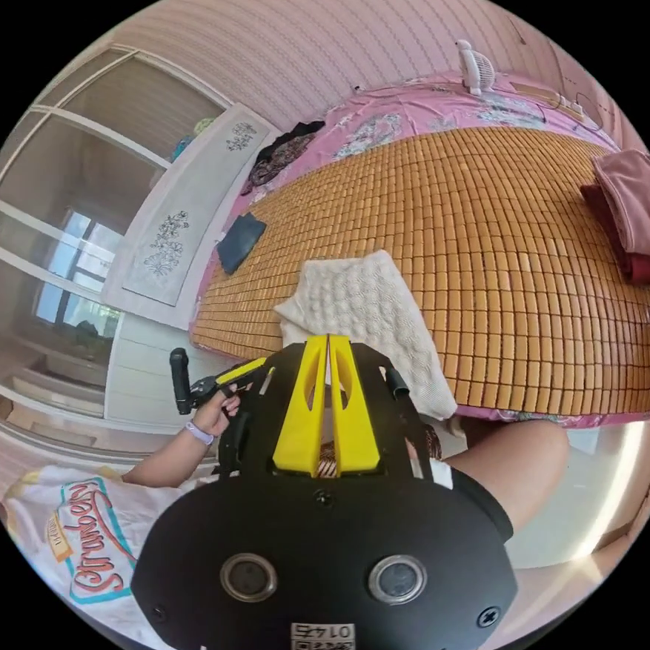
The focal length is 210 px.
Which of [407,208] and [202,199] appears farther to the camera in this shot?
[202,199]

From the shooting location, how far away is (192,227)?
967 millimetres

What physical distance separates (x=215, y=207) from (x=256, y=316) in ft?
3.041

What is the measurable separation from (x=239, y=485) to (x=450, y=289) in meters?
0.375

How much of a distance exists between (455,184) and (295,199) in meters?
0.559

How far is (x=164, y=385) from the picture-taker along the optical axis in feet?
3.296

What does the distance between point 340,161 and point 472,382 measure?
814mm

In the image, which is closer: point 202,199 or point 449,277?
point 449,277

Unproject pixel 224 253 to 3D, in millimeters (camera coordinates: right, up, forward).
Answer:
(-439, 316, 830)

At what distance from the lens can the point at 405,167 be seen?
0.454m

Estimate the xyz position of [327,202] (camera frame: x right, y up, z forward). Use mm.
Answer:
(6, 379, 586)

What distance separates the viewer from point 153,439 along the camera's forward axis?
0.978m

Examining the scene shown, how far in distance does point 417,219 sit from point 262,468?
48.6 cm

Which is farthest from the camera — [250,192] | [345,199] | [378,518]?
[250,192]

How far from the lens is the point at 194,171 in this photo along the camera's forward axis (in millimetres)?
915

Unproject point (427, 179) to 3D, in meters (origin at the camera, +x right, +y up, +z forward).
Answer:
(0.248, 0.359, 0.405)

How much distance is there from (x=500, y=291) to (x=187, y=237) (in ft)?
4.337

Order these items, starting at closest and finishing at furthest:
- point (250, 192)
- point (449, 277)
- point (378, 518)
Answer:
point (378, 518) → point (449, 277) → point (250, 192)

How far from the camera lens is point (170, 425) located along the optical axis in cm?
101.6

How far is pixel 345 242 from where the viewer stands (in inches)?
18.98

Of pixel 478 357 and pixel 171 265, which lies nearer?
pixel 478 357

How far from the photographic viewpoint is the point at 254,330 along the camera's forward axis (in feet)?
1.934

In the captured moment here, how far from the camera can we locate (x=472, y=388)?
0.253 meters
